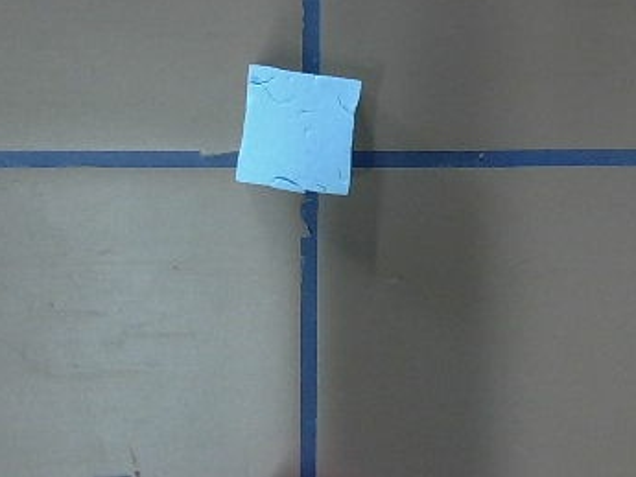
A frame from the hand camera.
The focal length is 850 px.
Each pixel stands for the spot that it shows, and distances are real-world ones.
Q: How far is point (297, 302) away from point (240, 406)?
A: It comes to 72 millimetres.
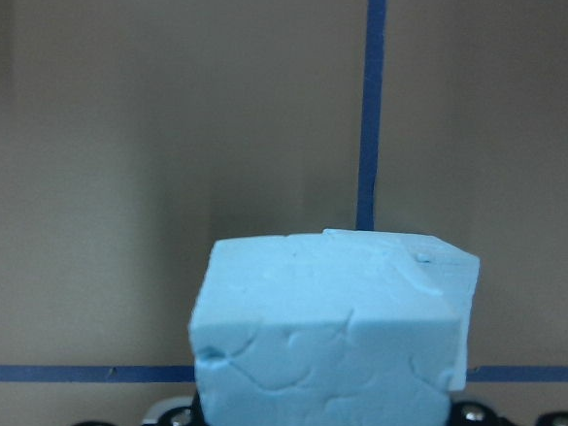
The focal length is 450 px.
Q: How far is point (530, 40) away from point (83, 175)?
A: It comes to 250 millimetres.
